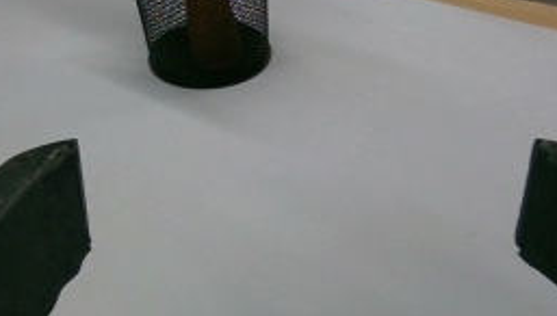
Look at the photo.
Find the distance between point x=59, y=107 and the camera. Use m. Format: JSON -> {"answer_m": 0.276}
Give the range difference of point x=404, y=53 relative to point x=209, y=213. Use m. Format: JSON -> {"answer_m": 0.106}
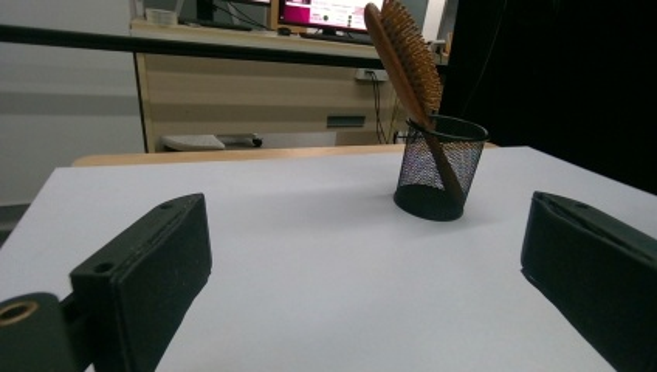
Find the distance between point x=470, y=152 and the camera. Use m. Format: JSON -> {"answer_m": 0.343}
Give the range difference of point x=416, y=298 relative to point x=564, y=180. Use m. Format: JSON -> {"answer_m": -0.284}
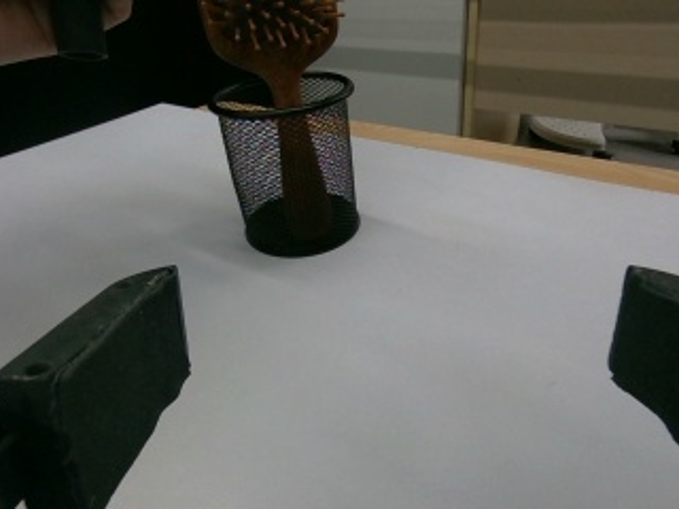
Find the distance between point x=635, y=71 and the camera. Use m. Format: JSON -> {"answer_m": 1.158}
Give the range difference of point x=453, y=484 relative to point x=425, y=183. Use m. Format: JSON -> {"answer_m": -0.211}
